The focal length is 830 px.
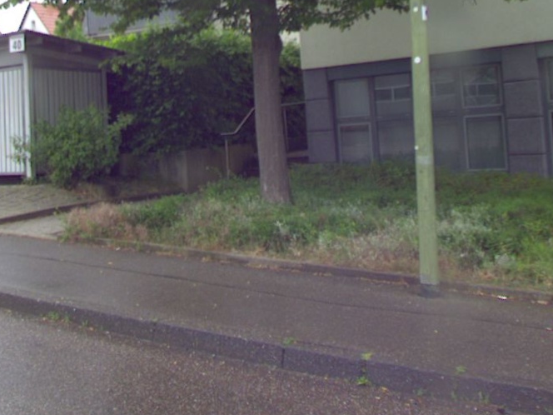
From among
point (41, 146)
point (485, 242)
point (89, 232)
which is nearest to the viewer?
point (485, 242)

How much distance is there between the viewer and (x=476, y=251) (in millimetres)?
7136

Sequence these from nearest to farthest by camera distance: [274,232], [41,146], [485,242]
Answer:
[485,242] → [274,232] → [41,146]

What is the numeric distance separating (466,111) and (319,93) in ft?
7.57

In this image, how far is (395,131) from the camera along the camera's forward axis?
1338 cm

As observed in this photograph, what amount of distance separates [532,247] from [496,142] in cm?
568

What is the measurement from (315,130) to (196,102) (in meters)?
1.96

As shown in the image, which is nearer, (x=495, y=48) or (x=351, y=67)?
(x=495, y=48)

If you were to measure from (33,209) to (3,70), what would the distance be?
3.99m

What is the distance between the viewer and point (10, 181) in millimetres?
14467

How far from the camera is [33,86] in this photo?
12192 mm

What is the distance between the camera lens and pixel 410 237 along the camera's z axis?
743cm

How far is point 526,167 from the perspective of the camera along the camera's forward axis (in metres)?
12.2

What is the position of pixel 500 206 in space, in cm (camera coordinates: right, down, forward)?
(213, -4, 862)

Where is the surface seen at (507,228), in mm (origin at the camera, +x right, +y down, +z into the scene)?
(1938, 152, 7610)

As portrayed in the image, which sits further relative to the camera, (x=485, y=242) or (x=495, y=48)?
(x=495, y=48)

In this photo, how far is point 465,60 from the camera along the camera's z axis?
12403mm

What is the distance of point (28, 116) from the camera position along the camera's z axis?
12.1 m

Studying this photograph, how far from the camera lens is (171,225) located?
869 cm

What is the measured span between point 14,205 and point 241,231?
4.46 meters

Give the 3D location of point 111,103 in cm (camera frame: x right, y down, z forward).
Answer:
(-301, -181, 1484)

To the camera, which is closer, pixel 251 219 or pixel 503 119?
pixel 251 219

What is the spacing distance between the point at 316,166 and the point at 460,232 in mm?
5423
